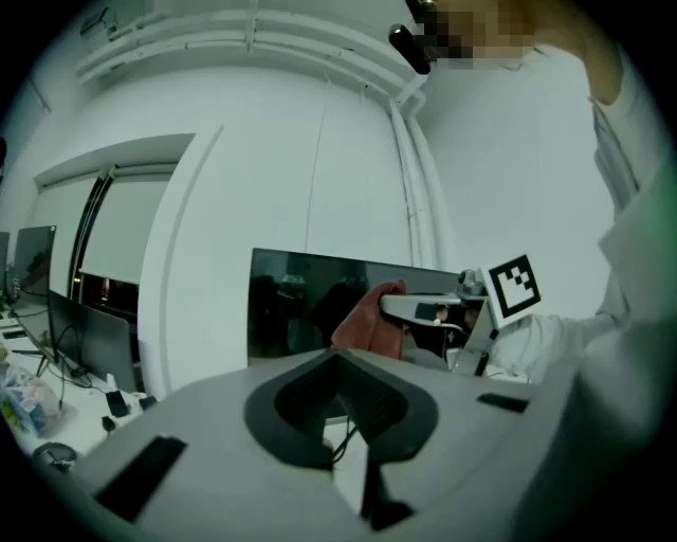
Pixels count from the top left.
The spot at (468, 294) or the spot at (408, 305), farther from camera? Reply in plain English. The spot at (408, 305), by depth.
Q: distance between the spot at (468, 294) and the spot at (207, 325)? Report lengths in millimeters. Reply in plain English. 627 mm
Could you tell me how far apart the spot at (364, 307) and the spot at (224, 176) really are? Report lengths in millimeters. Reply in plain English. They're about 683 mm apart.
